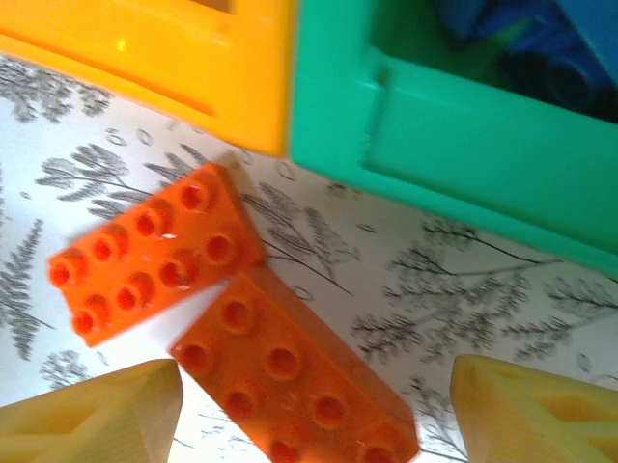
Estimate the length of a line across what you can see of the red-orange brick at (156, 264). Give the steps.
Physical size: about 3.1 cm
Endpoints: (129, 209), (176, 303)
Apparent size = sqrt((176 - 129)^2 + (303 - 209)^2) = 105 px
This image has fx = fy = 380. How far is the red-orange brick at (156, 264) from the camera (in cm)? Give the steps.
Depth = focal length * physical size / apparent size = 380 * 3.1 / 105 = 11.2 cm
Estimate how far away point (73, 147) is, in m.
0.125
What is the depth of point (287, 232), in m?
0.113
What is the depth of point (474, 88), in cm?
5.8
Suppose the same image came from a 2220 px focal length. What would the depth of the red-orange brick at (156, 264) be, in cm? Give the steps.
Depth = focal length * physical size / apparent size = 2220 * 3.1 / 105 = 65.5 cm
